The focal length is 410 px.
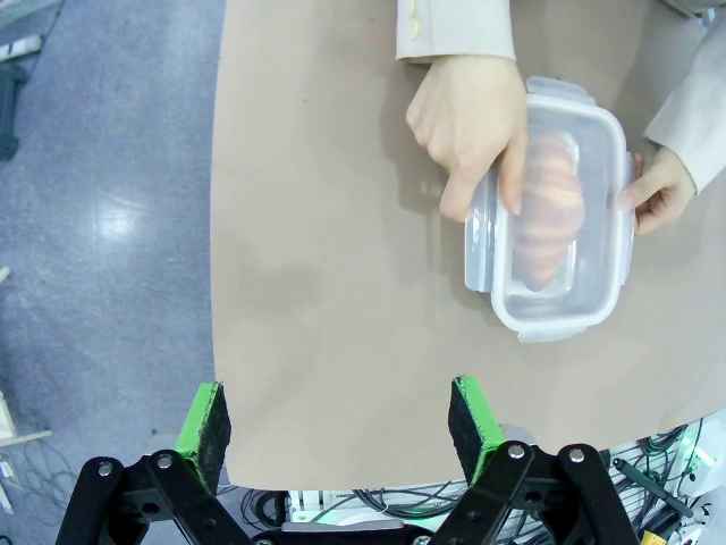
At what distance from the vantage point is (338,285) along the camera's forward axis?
0.359m

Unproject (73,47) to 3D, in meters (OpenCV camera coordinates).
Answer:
(-0.947, -0.756, 0.954)

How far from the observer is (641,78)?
1.164 ft

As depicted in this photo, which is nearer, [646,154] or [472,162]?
[472,162]

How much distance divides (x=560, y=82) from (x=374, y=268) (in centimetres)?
26.1

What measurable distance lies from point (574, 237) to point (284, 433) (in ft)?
1.088

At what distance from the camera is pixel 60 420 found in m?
1.194

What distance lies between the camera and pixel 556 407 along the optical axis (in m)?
0.420

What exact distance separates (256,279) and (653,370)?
494 mm

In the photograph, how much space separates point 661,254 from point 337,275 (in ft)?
1.253

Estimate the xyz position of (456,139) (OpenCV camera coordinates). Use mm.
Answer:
(64, -96, 268)

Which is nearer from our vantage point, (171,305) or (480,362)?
(480,362)

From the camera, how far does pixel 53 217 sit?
1.061 meters

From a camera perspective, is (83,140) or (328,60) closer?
(328,60)

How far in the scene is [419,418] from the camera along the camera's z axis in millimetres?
398

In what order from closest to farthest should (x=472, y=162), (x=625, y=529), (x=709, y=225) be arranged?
(x=625, y=529) → (x=472, y=162) → (x=709, y=225)

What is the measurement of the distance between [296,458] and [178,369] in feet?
3.245

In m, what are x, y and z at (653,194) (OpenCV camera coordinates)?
(0.270, -0.078, 0.311)

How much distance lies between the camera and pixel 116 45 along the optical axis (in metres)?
0.982

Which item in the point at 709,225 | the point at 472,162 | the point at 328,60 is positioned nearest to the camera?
the point at 472,162

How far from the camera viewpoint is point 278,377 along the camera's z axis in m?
0.369

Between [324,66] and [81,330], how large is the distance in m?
1.278

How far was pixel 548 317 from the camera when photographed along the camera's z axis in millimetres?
364
